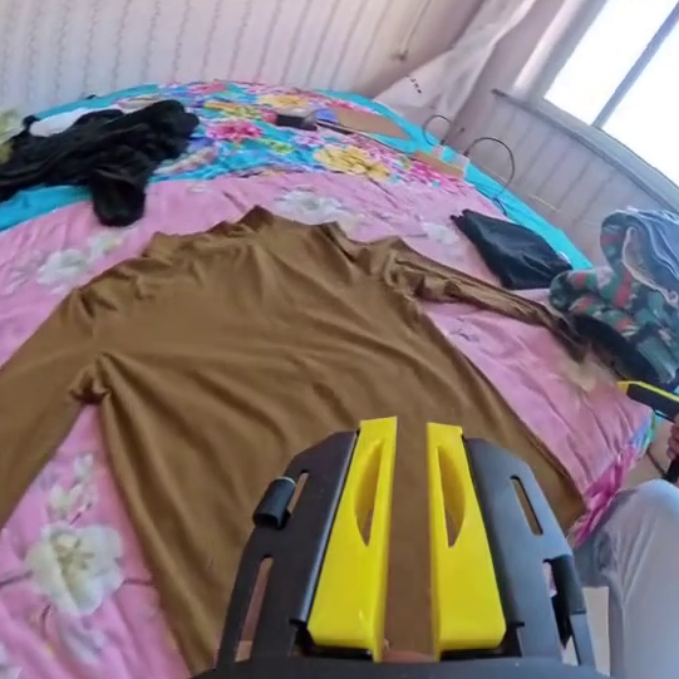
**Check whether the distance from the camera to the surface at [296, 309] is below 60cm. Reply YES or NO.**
YES

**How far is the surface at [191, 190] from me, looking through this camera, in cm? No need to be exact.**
Estimated at 66cm.

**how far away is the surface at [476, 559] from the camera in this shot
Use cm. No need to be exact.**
Its depth is about 6cm.

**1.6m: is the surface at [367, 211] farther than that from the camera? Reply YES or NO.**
NO

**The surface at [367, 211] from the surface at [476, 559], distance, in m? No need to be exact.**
Around 0.74m, point to point.

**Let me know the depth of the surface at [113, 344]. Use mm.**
Its depth is about 366mm.

